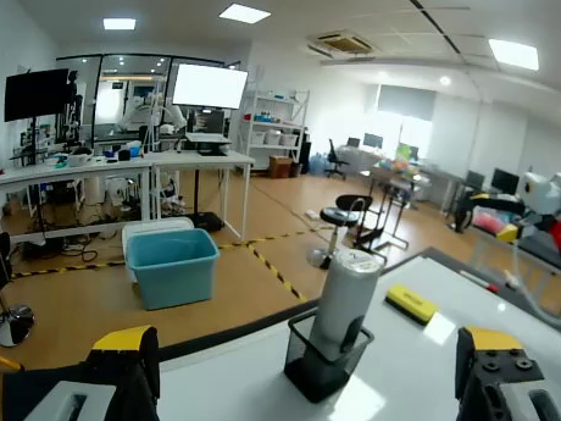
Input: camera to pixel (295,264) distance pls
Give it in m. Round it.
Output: Roughly 2.06 metres from the viewpoint.
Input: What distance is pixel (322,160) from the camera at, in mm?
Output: 5449 millimetres from the camera.
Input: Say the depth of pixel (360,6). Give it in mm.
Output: Depth: 2158 millimetres.
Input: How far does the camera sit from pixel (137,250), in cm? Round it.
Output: It's about 143 centimetres away.
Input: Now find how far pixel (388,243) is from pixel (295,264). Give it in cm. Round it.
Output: That's roughly 126 centimetres.
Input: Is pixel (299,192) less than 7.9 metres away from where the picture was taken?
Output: Yes
